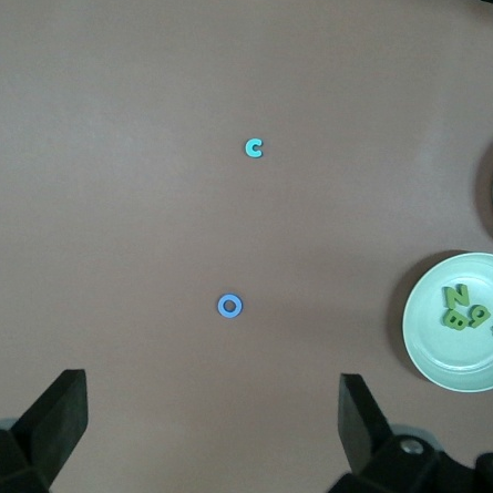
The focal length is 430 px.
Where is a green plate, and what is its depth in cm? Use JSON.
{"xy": [479, 357], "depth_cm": 61.3}
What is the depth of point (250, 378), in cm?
61.3
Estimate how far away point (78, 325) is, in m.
0.601
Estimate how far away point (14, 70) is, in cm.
57.2
